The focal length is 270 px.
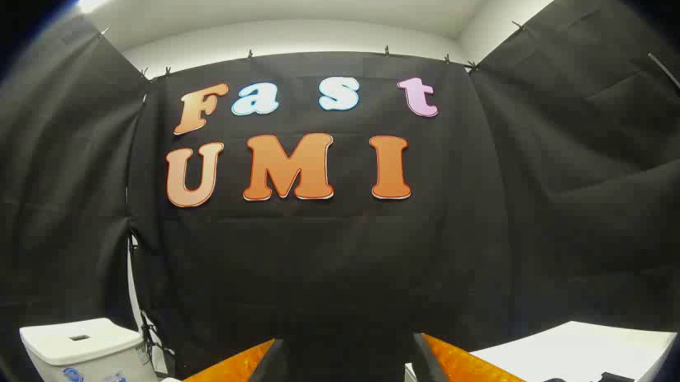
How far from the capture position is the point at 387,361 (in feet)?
3.148

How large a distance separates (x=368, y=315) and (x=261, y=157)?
93.7cm

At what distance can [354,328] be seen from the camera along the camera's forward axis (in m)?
1.002

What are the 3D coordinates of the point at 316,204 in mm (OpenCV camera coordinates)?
(-101, 63, 1125)

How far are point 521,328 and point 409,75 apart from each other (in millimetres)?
1590

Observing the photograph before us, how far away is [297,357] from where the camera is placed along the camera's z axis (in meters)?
0.975

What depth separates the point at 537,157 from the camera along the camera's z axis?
0.947 metres

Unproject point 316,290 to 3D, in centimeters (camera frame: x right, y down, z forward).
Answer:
(-10.4, 47.3, 104.2)

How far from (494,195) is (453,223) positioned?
27.6 centimetres

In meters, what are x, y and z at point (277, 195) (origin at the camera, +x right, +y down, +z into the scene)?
(-0.272, 0.016, 1.136)

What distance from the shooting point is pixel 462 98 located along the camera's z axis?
1263 millimetres

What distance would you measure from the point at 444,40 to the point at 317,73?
111.6 centimetres

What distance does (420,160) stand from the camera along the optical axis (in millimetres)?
1164

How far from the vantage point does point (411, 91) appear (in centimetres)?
126.2

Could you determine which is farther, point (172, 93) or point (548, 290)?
point (172, 93)

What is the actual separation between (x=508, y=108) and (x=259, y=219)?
135.5cm

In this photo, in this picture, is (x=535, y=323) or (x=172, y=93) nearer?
(x=535, y=323)

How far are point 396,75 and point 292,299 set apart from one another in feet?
4.502

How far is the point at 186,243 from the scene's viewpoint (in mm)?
1104

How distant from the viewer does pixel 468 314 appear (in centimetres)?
98.1

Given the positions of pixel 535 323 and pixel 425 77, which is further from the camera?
pixel 425 77
